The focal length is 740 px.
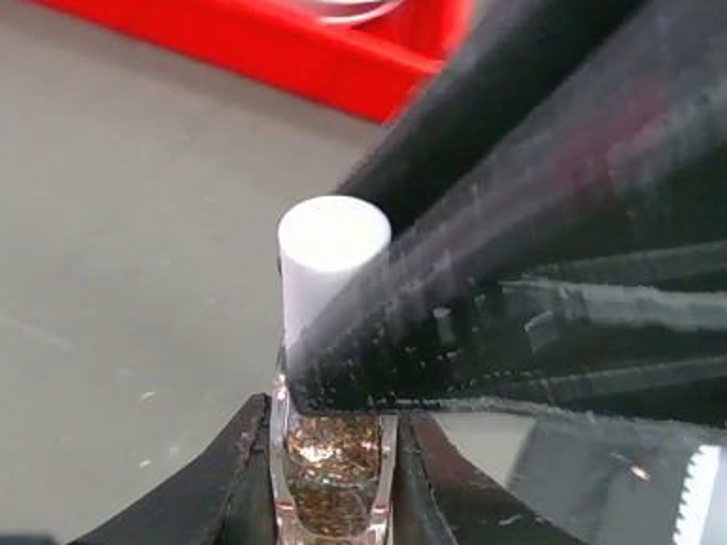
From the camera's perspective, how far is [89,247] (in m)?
0.44

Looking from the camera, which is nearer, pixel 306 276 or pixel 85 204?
pixel 306 276

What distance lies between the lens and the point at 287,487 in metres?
0.12

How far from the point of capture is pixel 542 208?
0.249 ft

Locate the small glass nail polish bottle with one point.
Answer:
[333,487]

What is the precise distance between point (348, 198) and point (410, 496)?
0.137ft

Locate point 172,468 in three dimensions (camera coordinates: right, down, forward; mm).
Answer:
(-104, 107, 394)

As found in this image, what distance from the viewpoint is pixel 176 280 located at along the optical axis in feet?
1.48

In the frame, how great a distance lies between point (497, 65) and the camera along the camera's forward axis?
0.10 meters

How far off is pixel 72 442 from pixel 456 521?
348mm

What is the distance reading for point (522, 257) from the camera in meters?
0.08

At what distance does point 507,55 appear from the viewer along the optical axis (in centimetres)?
9.5

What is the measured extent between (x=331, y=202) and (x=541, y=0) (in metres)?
0.04

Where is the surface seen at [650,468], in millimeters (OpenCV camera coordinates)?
(191, 131, 492)

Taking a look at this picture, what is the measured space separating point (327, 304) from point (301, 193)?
0.42 m

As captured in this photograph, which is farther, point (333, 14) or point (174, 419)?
point (333, 14)

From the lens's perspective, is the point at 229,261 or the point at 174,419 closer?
the point at 174,419

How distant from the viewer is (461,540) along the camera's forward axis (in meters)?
0.08
